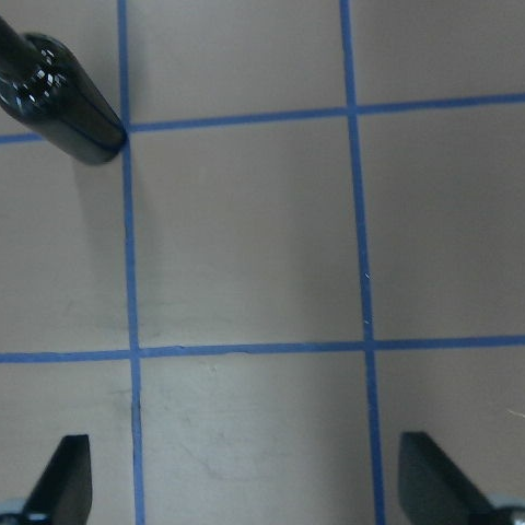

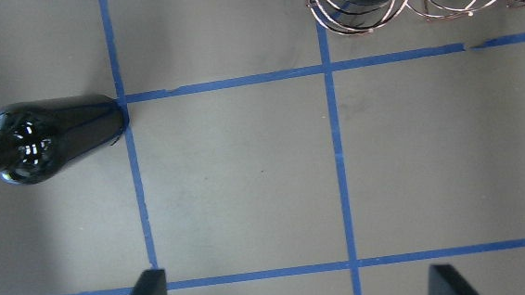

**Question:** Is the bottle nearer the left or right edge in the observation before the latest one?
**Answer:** left

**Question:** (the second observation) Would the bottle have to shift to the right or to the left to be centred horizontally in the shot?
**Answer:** right

